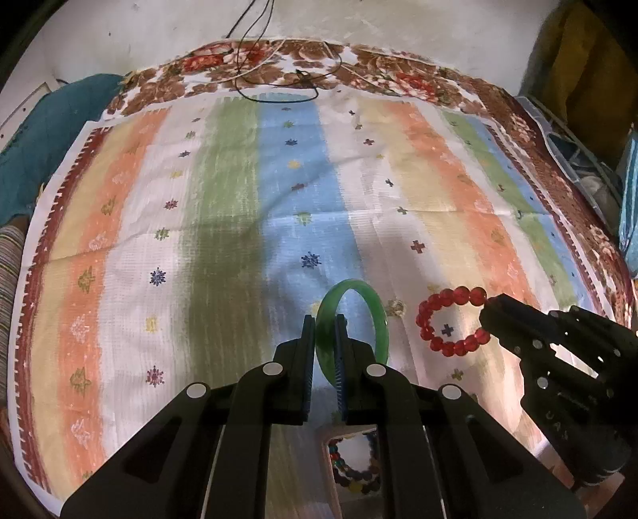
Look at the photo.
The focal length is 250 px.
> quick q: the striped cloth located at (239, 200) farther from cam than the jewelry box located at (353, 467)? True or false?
true
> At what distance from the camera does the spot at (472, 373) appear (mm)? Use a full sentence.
Looking through the camera, the spot at (472, 373) is about 236 mm away.
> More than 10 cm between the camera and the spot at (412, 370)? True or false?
true
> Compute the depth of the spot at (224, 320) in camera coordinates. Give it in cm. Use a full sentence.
From the lens, the spot at (224, 320) is about 23.5 cm away.
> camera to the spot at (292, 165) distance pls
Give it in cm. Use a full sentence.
Measured from the camera, the spot at (292, 165) is 35.7 cm away.
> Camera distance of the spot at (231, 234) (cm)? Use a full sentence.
The estimated depth of the spot at (231, 234) from the camera is 28.6 cm.
